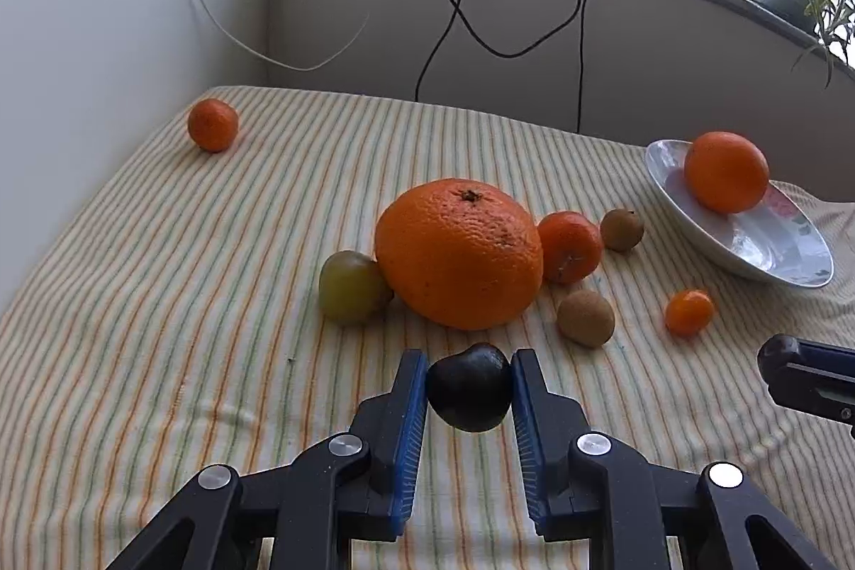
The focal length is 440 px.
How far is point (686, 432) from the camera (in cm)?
16.7
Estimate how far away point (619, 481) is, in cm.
6.6
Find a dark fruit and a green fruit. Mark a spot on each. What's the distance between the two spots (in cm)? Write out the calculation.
Dark fruit: at (468, 385), depth ≈ 10.7 cm
Green fruit: at (354, 288), depth ≈ 17.2 cm
Offset in the image plane ≈ 5.0 cm
Depth offset = 17.2 - 10.7 = 6.5 cm
Straight-line distance = √(offset in the image plane² + depth offset²) = √(5.0² + 6.5²) = 8.2 cm
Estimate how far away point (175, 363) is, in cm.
14.5
